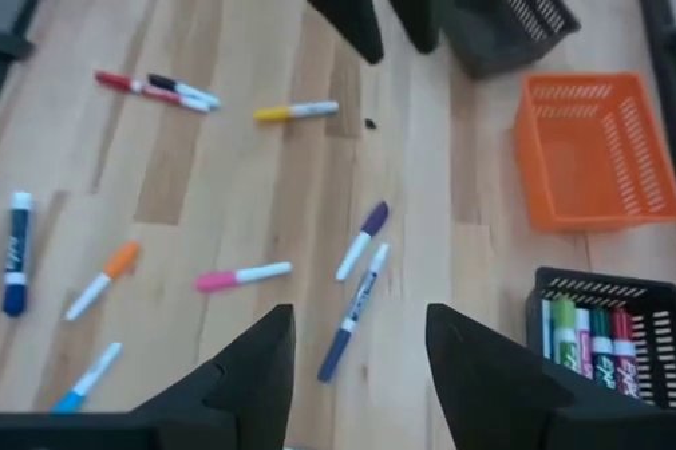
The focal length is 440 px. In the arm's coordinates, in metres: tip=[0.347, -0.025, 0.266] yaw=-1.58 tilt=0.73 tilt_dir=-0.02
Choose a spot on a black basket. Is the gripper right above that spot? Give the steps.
Black basket: pixel (648, 299)
Going straight down, the gripper lands at: (327, 385)
Gap right in the image ≈ 0.266 m
Gap up in the image ≈ 0.066 m
Image right, in the arm's axes = (cos(yaw), sin(yaw)) = (cos(-1.58), sin(-1.58)) = (-0.009, -1.000)
Image up, in the arm's axes = (-sin(yaw), cos(yaw)) = (1.000, -0.009)
Move = gap right × image right + gap up × image up = 0.266 × (-0.009, -1.000) + 0.066 × (1.000, -0.009) = (0.064, -0.267) m
Target = tip + move = (0.347, -0.025) + (0.064, -0.267) = (0.411, -0.292) m
Length of the move = √(0.064² + (-0.267)²) = 0.275 m
Lined up (within 0.02 m)? 0.275 ≥ 0.02, so no
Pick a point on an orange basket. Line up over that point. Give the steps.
Orange basket: pixel (592, 154)
Going straight down, the gripper lands at: (327, 385)
Gap right in the image ≈ 0.273 m
Gap up in the image ≈ 0.226 m
Image right, in the arm's axes = (cos(yaw), sin(yaw)) = (cos(-1.58), sin(-1.58)) = (-0.009, -1.000)
Image up, in the arm's axes = (-sin(yaw), cos(yaw)) = (1.000, -0.009)
Move = gap right × image right + gap up × image up = 0.273 × (-0.009, -1.000) + 0.226 × (1.000, -0.009) = (0.224, -0.275) m
Target = tip + move = (0.347, -0.025) + (0.224, -0.275) = (0.571, -0.300) m
Length of the move = √(0.224² + (-0.275)²) = 0.355 m
Already lined up (within 0.02 m)? 0.355 ≥ 0.02, so no
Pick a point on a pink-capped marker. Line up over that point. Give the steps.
Pink-capped marker: pixel (220, 280)
Going straight down, the gripper lands at: (327, 385)
Gap right in the image ≈ -0.097 m
Gap up in the image ≈ 0.090 m
Image right, in the arm's axes = (cos(yaw), sin(yaw)) = (cos(-1.58), sin(-1.58)) = (-0.009, -1.000)
Image up, in the arm's axes = (-sin(yaw), cos(yaw)) = (1.000, -0.009)
Move = gap right × image right + gap up × image up = -0.097 × (-0.009, -1.000) + 0.090 × (1.000, -0.009) = (0.091, 0.096) m
Target = tip + move = (0.347, -0.025) + (0.091, 0.096) = (0.438, 0.071) m
Length of the move = √(0.091² + 0.096²) = 0.132 m
Already lined up (within 0.02 m)? 0.132 ≥ 0.02, so no
